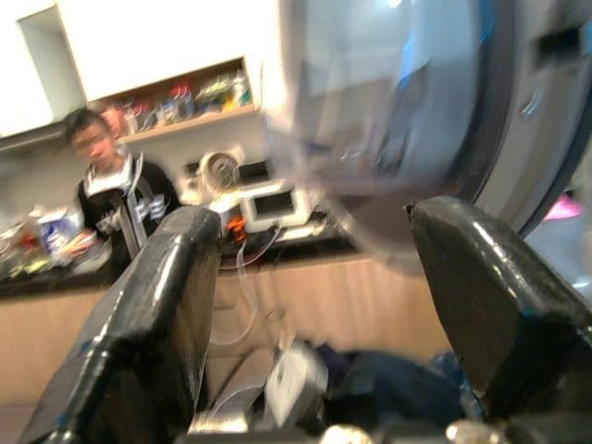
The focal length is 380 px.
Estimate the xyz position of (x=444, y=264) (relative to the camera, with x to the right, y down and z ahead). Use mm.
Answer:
(33, 10, 85)

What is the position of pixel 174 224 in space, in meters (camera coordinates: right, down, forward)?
(-0.025, 0.001, 0.078)

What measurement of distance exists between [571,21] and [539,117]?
0.05 metres

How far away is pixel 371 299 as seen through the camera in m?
1.12

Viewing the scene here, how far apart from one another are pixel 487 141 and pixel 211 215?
0.753 feet

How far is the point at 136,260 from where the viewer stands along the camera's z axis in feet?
0.23

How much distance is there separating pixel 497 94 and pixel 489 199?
6.9cm

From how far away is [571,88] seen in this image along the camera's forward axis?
0.685ft

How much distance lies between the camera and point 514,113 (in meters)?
0.23

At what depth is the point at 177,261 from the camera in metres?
0.07

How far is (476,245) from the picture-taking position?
2.76 inches

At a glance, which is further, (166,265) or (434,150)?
(434,150)

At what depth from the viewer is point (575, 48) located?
0.680 feet

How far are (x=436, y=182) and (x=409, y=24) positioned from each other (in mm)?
119

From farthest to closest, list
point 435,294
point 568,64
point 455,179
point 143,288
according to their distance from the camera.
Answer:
point 455,179 > point 568,64 > point 435,294 > point 143,288

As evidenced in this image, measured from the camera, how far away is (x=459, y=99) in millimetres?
263

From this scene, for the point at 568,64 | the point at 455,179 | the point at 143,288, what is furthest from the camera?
the point at 455,179

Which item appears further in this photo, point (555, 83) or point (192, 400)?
point (555, 83)

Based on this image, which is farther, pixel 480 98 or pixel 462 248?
pixel 480 98

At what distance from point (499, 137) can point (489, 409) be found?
22.1cm

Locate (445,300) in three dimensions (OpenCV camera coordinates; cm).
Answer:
(3.5, 1.9, 8.7)

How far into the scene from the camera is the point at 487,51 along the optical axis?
0.24m

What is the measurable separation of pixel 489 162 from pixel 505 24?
85mm
